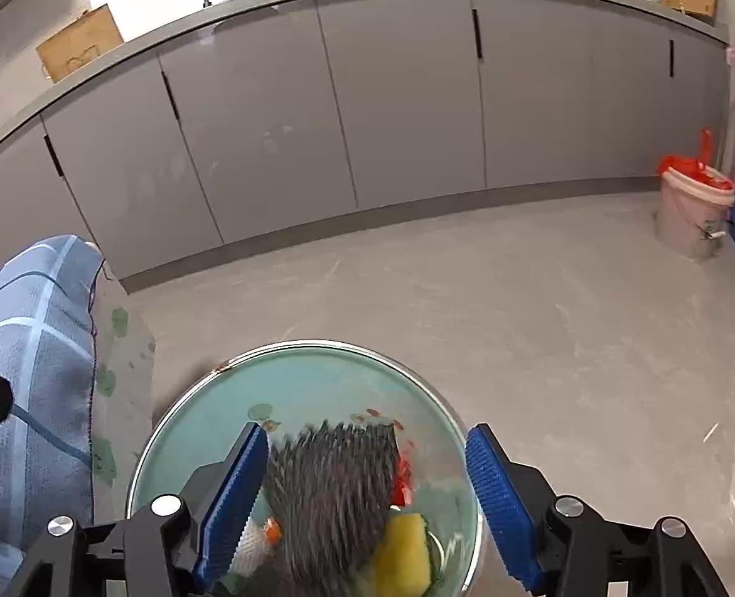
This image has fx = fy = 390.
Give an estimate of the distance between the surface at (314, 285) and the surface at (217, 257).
Roughly 14.8 inches

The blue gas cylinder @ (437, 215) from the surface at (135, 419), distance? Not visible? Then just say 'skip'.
skip

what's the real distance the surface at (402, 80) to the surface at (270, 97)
Roughly 13.6 inches

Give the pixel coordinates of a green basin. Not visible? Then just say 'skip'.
(314, 374)

